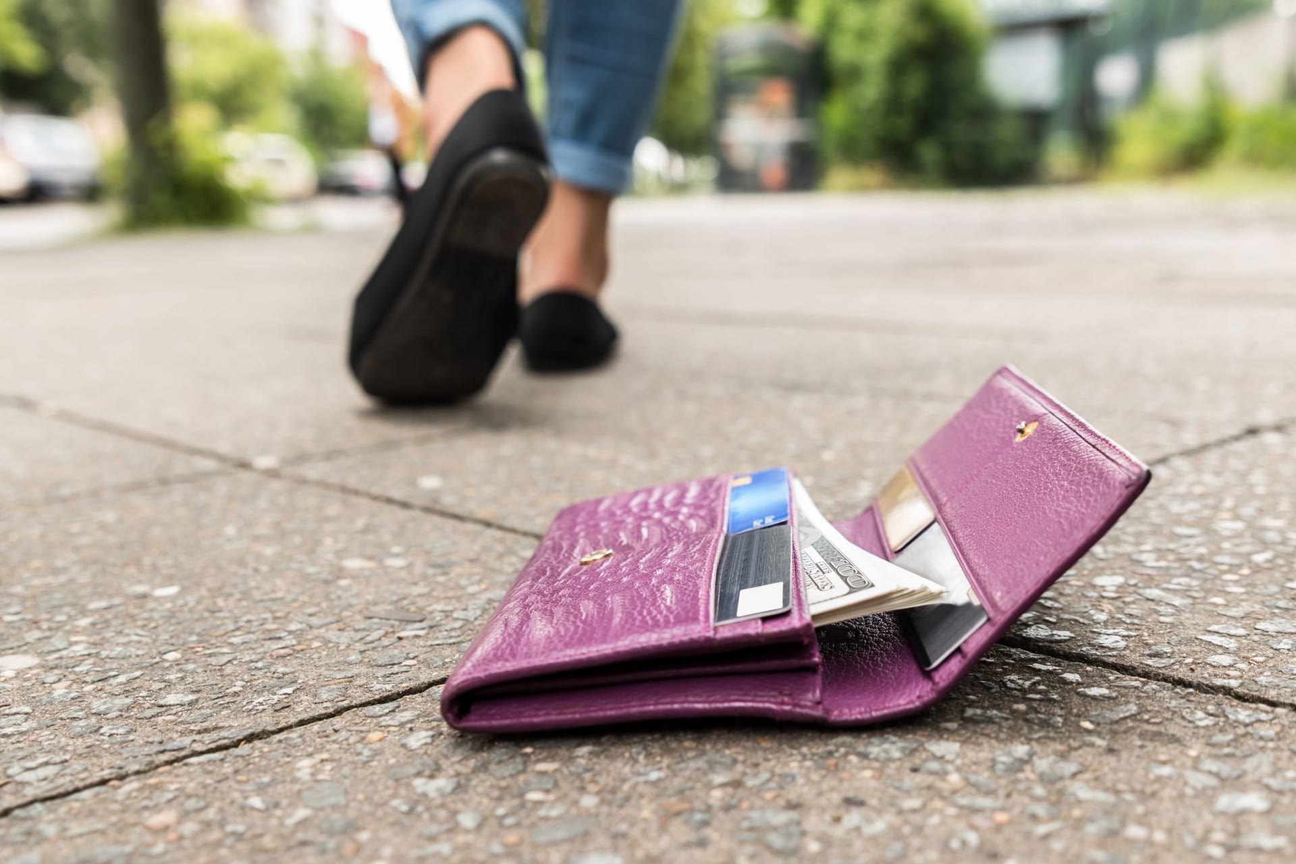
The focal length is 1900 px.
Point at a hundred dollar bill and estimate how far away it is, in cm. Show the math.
Position in the image: (849, 572)
Opposite edges: (797, 534), (906, 607)
Size in pixels = √((906 − 797)² + (607 − 534)²) = 131 px
Real size ≈ 3.8 cm
Distance = focal length × real size / size in pixels = 1900 × 3.8 / 131 = 55.1 cm
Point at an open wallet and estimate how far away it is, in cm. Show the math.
Position in the image: (715, 662)
Opposite edges: (441, 698), (1146, 480)
Size in pixels = √((1146 − 441)² + (698 − 480)²) = 738 px
Real size ≈ 21.1 cm
Distance = focal length × real size / size in pixels = 1900 × 21.1 / 738 = 54.3 cm
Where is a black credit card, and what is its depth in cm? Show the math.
Position in the image: (939, 617)
Opposite edges: (931, 525), (943, 659)
Size in pixels = √((943 − 931)² + (659 − 525)²) = 135 px
Real size ≈ 3.9 cm
Distance = focal length × real size / size in pixels = 1900 × 3.9 / 135 = 54.9 cm
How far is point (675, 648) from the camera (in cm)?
52.6
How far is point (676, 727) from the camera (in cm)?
54.2
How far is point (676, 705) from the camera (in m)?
0.531
